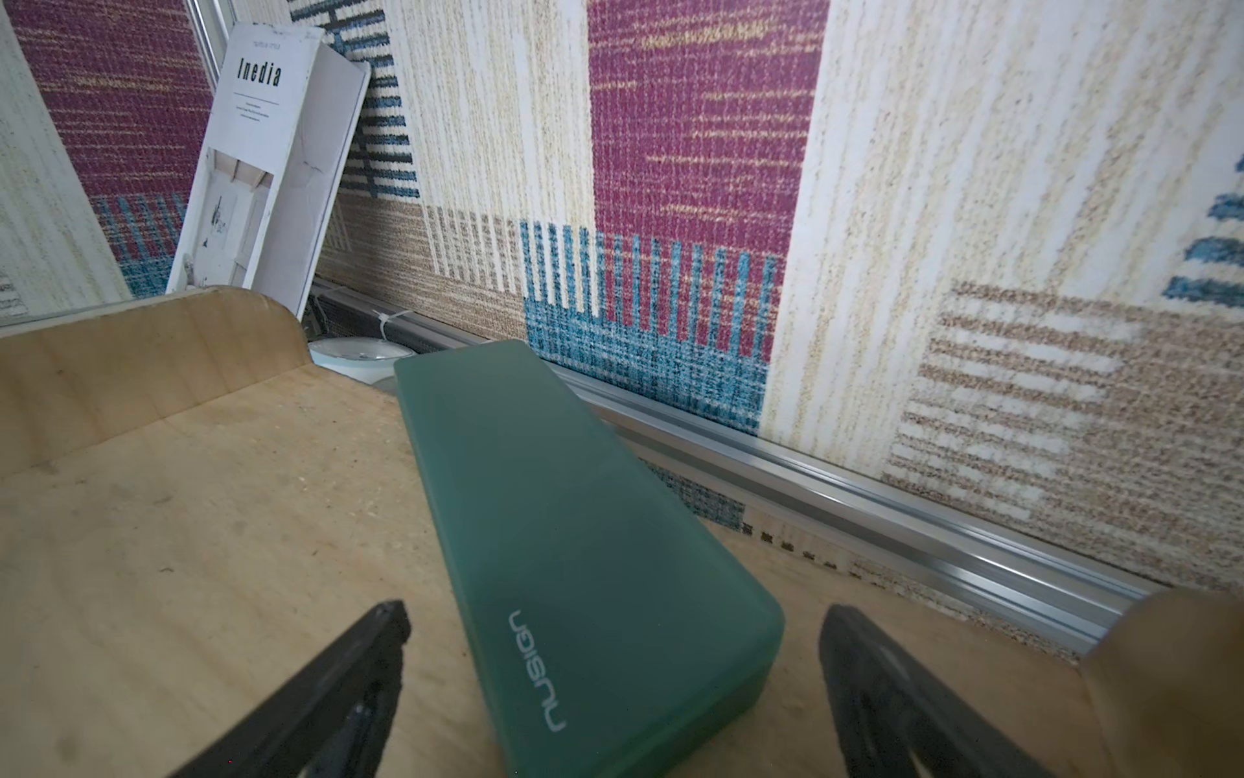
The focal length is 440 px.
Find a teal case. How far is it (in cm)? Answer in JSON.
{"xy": [624, 627], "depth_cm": 10.6}
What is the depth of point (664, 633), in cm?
10.5
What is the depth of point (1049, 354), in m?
0.197
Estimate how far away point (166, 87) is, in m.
0.476
